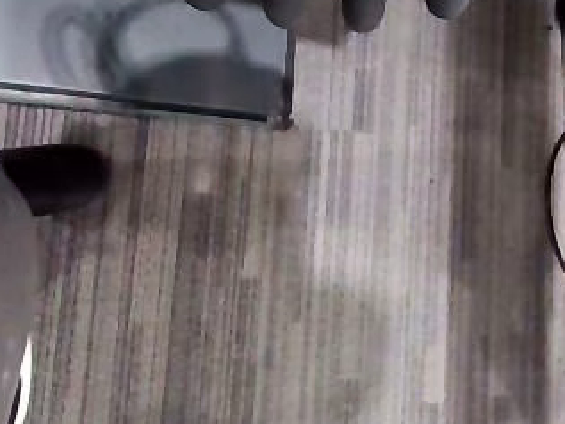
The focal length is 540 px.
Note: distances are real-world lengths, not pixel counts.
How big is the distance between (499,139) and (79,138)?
579 mm

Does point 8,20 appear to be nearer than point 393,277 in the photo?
Yes

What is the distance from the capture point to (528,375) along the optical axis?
0.81 meters

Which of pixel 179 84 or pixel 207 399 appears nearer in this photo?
pixel 179 84

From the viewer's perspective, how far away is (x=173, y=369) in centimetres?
66.7

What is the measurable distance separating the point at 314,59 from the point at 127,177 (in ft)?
0.92

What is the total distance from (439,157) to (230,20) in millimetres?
384

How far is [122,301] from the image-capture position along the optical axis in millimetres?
646

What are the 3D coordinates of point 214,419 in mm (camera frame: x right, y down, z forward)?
(-75, 239, 681)

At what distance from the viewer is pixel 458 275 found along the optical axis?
0.77m

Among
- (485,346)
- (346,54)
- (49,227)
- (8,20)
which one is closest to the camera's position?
(8,20)

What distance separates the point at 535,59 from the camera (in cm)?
80.6

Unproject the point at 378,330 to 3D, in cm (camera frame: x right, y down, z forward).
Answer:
(13.1, 15.7, 73.8)

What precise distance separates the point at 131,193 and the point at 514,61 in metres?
0.59

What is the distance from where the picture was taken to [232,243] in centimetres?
68.1

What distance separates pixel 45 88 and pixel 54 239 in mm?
200

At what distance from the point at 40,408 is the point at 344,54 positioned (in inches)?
21.29

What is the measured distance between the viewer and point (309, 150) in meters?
0.71

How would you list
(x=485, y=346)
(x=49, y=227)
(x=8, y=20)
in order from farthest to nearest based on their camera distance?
(x=485, y=346)
(x=49, y=227)
(x=8, y=20)

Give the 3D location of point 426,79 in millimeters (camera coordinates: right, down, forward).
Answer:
(210, -193, 754)

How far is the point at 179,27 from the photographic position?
0.51m

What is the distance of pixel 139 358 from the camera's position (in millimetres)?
656

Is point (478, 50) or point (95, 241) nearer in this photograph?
point (95, 241)
